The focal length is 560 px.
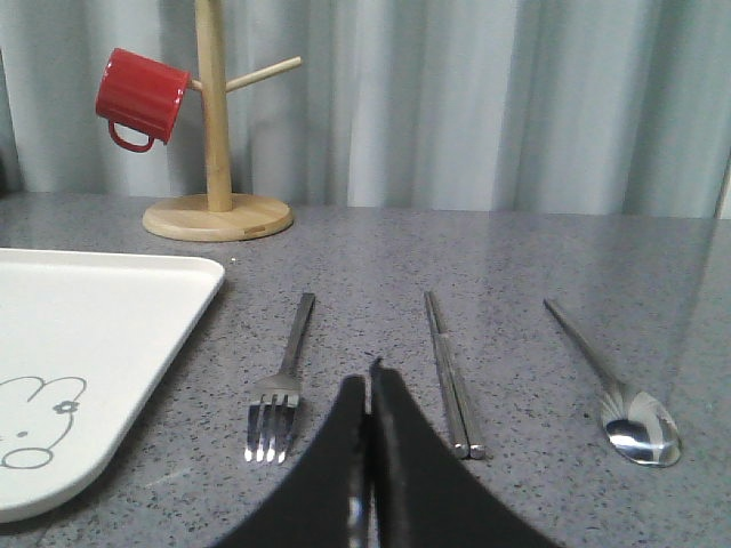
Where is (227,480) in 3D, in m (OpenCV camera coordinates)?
(-0.057, 0.094, 0.242)

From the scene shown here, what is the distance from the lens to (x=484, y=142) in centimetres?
64.0

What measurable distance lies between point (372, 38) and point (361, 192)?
169 millimetres

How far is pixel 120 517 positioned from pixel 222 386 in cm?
9.4

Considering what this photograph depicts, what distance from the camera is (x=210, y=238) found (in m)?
0.53

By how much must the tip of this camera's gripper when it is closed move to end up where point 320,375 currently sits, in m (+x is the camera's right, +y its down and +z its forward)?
(-0.027, 0.033, 0.205)

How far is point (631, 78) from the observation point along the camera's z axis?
2.012 ft

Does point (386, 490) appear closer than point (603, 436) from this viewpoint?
Yes

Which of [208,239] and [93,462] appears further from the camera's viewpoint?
[208,239]

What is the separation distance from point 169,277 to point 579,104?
1.552 ft

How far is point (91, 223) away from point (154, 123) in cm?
12.7

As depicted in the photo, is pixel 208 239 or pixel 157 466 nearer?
pixel 157 466

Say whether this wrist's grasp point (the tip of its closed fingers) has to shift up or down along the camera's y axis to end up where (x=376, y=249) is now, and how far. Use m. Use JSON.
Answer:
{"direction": "up", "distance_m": 0.043}

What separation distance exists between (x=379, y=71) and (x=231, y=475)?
47.5 cm

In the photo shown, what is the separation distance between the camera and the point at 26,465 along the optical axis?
0.24 metres

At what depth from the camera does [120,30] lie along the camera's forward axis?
61.7 centimetres

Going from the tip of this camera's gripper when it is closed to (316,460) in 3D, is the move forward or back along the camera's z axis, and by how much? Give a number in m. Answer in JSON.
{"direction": "back", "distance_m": 0.036}

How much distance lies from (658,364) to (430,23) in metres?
0.42

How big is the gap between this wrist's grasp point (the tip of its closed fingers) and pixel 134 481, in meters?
0.17

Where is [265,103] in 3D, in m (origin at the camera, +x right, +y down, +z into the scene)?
(-0.108, -0.176, 0.632)

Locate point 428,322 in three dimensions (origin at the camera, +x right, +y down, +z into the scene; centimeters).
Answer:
(4.6, 4.3, 38.9)

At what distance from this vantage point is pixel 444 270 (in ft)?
1.59

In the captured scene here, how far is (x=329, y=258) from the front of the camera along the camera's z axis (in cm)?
50.0

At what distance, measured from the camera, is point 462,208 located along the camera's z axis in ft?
2.20

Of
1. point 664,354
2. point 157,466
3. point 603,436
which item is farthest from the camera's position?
point 664,354

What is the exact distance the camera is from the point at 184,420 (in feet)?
0.91

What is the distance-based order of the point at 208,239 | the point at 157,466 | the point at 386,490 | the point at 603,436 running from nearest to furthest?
the point at 386,490 → the point at 157,466 → the point at 603,436 → the point at 208,239
